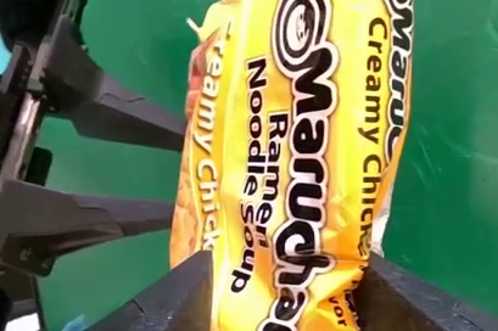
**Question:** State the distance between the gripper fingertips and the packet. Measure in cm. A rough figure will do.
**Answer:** 5 centimeters

